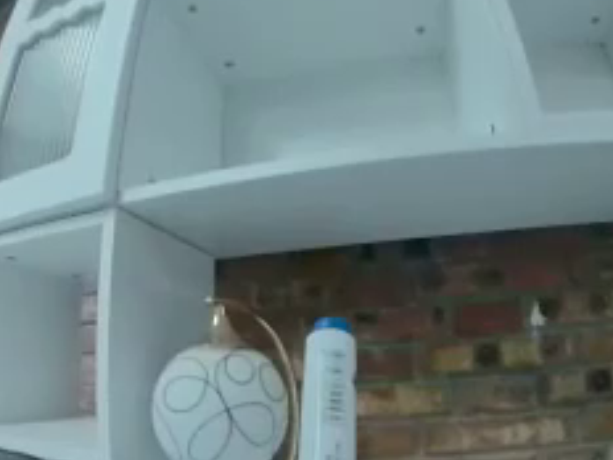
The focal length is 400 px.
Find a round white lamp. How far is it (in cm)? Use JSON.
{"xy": [225, 405], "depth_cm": 31.8}
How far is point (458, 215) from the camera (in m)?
0.461
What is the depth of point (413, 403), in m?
0.571
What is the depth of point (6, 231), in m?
0.408
